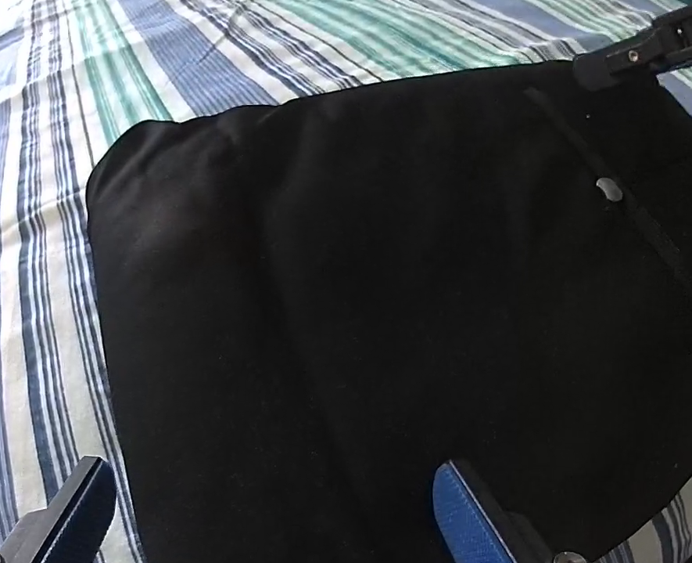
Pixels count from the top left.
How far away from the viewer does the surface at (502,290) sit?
18.9cm

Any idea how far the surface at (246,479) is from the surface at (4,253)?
22.0cm

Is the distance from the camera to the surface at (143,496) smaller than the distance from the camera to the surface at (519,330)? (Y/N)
Y

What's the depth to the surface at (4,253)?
24.4cm

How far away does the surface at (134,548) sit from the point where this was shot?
13.8cm

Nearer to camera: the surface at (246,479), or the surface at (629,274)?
The surface at (246,479)

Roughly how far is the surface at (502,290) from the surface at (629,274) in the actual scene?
6.7cm

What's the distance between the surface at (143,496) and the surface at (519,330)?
15.2cm

